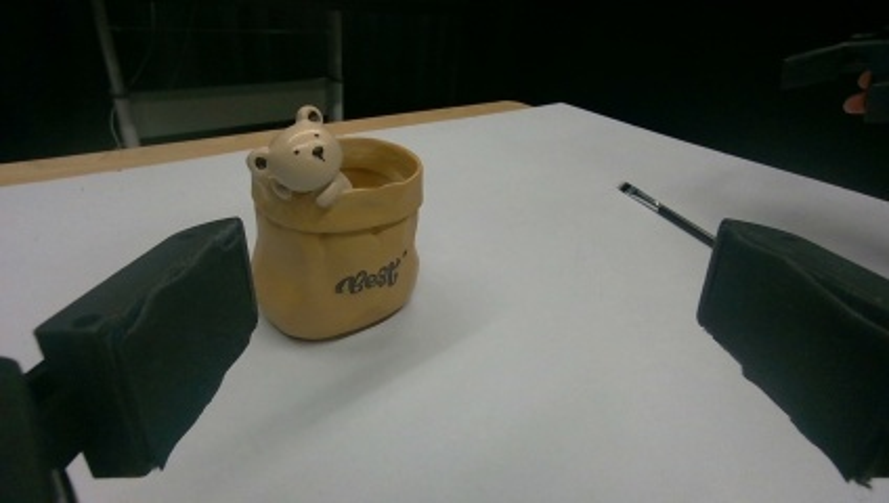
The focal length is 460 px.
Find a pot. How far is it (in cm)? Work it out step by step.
Position in the image: (338, 246)
Edge pixels: (256, 226), (417, 217)
Span in pixels = sqrt((417 - 256)^2 + (226 - 217)^2) = 161 px
True span ≈ 7.3 cm
Distance = focal length * true span / span in pixels = 460 * 7.3 / 161 = 20.9 cm
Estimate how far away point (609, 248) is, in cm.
32.9
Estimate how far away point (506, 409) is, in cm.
19.4
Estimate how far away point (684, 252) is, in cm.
33.5
